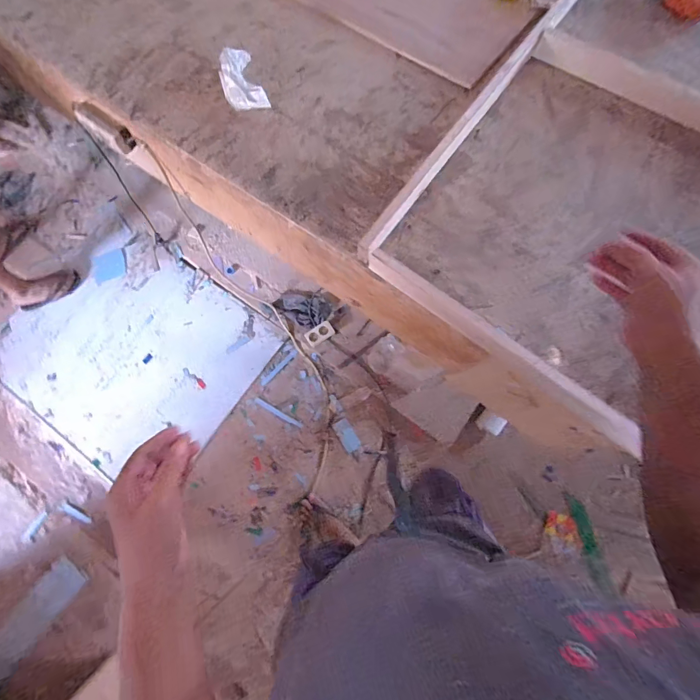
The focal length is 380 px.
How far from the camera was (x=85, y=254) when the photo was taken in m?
1.484

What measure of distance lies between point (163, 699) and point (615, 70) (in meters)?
1.226

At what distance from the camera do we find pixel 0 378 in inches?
52.18

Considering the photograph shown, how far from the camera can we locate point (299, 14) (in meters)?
0.800

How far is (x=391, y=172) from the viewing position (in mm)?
735

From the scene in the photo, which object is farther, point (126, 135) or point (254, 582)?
point (254, 582)

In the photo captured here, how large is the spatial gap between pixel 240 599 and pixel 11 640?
703 millimetres

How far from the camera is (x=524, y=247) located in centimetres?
70.0

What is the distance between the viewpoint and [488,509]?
1.415 meters

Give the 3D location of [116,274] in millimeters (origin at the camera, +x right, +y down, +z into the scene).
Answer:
(-962, -311, 1478)

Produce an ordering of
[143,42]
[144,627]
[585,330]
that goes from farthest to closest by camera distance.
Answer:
[143,42], [585,330], [144,627]

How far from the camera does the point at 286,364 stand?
1422 millimetres

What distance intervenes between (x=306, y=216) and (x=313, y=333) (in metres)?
0.743

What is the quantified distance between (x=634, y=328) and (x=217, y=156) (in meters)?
0.746

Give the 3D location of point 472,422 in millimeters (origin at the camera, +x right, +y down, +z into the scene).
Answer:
(428, 254, 1412)

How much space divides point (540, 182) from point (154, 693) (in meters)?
0.882

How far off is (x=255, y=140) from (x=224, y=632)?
55.75 inches

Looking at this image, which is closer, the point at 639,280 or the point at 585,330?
the point at 639,280

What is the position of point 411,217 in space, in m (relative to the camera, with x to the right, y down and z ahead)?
(0.110, -0.247, 0.709)

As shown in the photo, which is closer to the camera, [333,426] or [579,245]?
[579,245]

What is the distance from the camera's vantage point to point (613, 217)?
0.720 meters

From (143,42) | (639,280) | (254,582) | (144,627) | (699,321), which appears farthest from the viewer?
(254,582)

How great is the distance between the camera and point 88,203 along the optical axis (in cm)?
153.7
